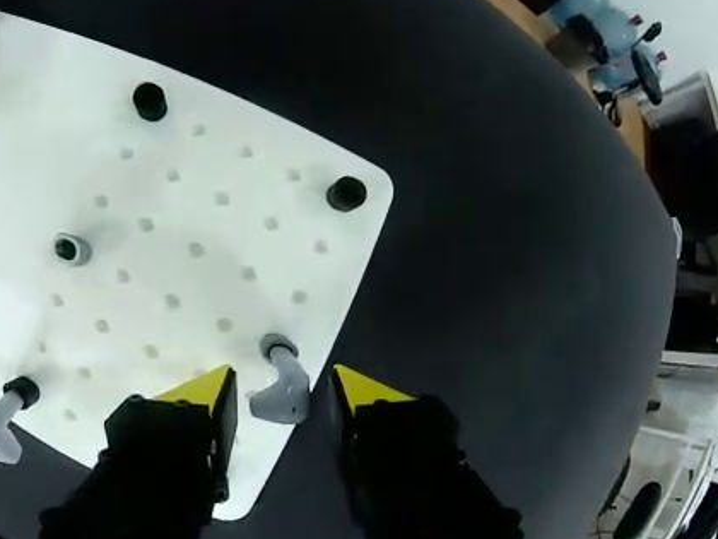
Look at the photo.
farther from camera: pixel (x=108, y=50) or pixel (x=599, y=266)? pixel (x=599, y=266)
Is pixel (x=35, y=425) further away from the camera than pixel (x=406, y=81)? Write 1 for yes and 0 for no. 0
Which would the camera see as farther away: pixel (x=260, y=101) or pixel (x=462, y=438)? pixel (x=462, y=438)
